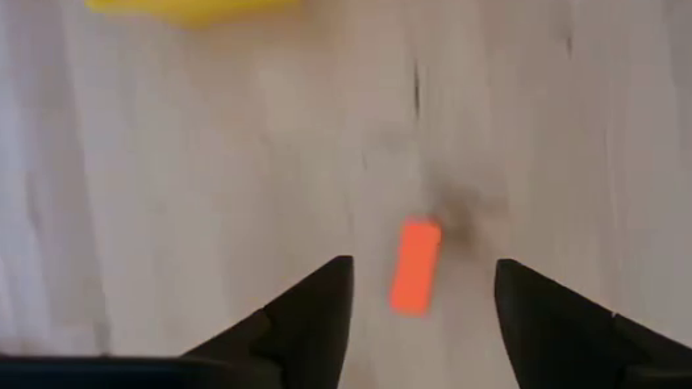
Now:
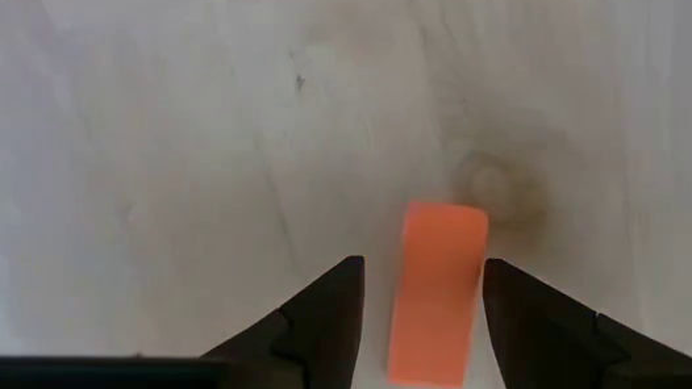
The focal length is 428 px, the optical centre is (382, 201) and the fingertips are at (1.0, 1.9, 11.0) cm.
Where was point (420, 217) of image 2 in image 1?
[412, 232]
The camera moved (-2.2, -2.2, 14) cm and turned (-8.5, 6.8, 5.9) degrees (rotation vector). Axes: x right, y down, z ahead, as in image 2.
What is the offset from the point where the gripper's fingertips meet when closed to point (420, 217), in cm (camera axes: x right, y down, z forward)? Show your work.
Same point in image 1: (412, 232)
Lens distortion: small
With the camera's turn undone = (412, 232) rotated by (8.5, -6.8, -5.9) degrees = (361, 168)
Shift in x = 361 - 420 = -59 px
Pixels from centre = 361 - 382 = -21 px
Depth = (focal length * move right - pixels from centre * move ahead) / shift = (428 * (-2.2) - (-21) * 14) / (-59) = (-941.6 - (-294)) / (-59) = -647.6 / (-59) = 11.0 cm
Right of the camera = (x - centre x) * depth / focal length = (420 - 382) * 11.0 / 428 = 1.0 cm
Down from the camera = (y - centre y) * depth / focal length = (217 - 201) * 11.0 / 428 = 0.4 cm
From the fingertips = (right, down, depth) - fingertips = (1.0, 0.4, 11.0) - (1.0, 1.9, 11.0) = (0.0, -1.5, 0.0) cm
Would closing now pinch that exact spot? maybe
